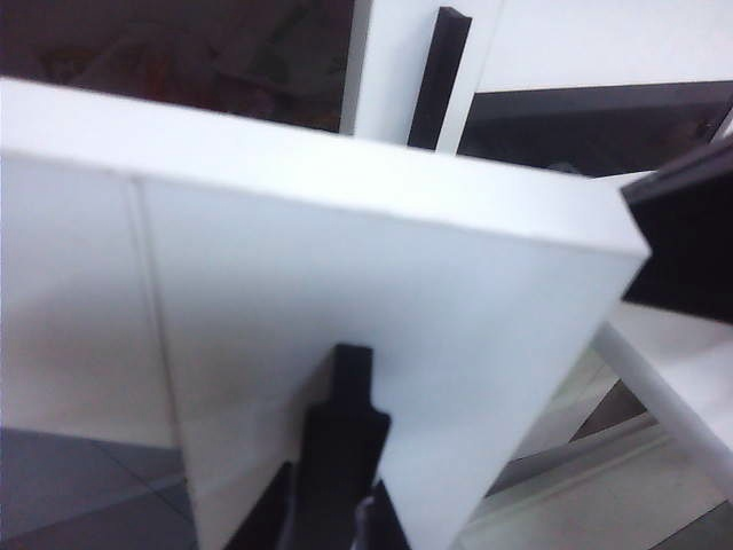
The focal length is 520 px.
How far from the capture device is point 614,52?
31.2 cm

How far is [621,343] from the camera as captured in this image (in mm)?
212

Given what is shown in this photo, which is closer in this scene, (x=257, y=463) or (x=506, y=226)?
(x=506, y=226)

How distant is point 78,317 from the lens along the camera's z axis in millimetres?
85

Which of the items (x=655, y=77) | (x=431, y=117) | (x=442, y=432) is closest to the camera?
(x=442, y=432)

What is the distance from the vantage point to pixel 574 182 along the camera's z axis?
8.3 centimetres

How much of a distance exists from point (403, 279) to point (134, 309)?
4.4cm

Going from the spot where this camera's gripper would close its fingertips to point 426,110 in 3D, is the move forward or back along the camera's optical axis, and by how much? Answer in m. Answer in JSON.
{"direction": "forward", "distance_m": 0.166}

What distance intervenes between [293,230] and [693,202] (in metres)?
0.062

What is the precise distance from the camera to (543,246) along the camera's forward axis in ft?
0.246

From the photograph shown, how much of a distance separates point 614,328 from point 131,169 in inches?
7.92

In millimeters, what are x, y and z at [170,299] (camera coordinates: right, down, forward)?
(-33, 4, 82)

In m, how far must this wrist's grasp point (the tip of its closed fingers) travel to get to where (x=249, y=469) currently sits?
0.030

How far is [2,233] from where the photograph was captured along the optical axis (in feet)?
0.231

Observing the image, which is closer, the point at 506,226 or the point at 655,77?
the point at 506,226

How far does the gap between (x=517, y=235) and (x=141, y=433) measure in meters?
0.086

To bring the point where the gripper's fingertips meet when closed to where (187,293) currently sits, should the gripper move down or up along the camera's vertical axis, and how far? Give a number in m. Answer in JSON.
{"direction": "up", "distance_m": 0.035}

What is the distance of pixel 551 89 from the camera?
1.020ft

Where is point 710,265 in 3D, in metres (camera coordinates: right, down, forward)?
(0.054, -0.002, 0.085)

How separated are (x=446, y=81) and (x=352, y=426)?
0.214 meters

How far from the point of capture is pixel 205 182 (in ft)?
0.215

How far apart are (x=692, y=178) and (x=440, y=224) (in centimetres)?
4.3

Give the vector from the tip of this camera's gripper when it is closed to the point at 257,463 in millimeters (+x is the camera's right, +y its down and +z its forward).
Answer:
(-17, 4, 21)

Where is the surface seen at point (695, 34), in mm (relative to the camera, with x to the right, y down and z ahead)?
(205, -155, 334)

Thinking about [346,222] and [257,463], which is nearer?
[346,222]

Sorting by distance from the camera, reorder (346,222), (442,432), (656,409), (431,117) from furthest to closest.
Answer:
(431,117), (656,409), (442,432), (346,222)

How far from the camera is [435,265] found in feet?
0.249
